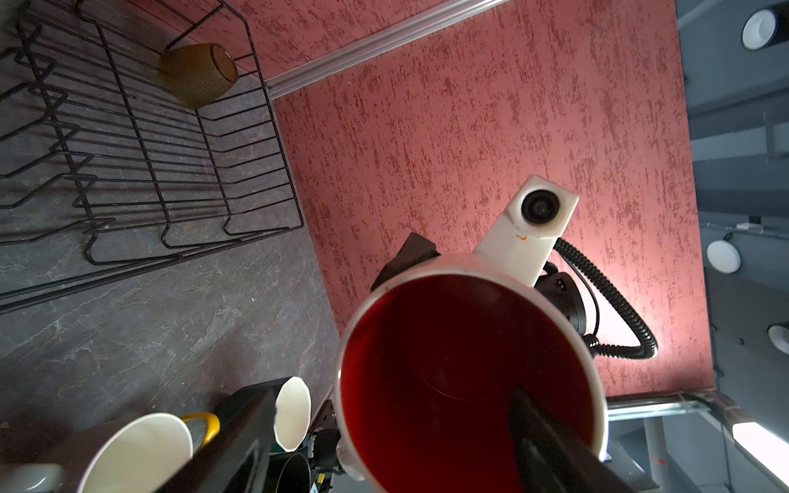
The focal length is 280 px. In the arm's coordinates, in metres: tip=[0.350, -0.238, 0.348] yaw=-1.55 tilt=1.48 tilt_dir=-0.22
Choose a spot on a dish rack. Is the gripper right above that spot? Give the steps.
Dish rack: at (141, 183)
Spot straight below the gripper: (344, 412)
Gap right in the picture ≈ -0.030 m
Gap up in the picture ≈ 0.284 m
Picture right, in the arm's axes = (cos(yaw), sin(yaw)) = (cos(-1.55), sin(-1.55)) = (0.021, -1.000)
Picture up, in the arm's axes = (-sin(yaw), cos(yaw)) = (1.000, 0.021)
Move = gap right × picture right + gap up × picture up = -0.030 × (0.021, -1.000) + 0.284 × (1.000, 0.021) = (0.283, 0.036) m
Target = tip + move = (0.350, -0.238) + (0.283, 0.036) = (0.633, -0.202) m
Length of the move = √(0.283² + 0.036²) = 0.285 m
Lined up (within 0.02 m)? 0.285 ≥ 0.02, so no
